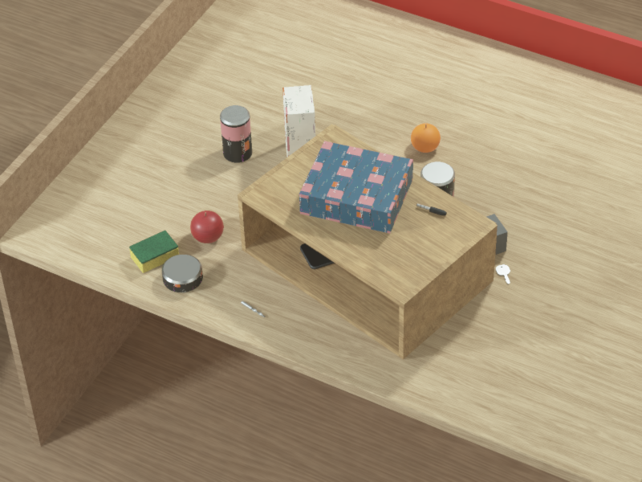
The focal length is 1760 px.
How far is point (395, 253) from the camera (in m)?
3.519
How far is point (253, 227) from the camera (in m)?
3.732
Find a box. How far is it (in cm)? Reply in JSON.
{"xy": [356, 186], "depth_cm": 356.8}
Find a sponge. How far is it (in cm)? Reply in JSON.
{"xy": [153, 251], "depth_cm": 372.1}
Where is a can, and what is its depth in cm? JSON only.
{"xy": [182, 273], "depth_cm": 367.3}
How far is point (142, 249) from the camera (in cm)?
372.5
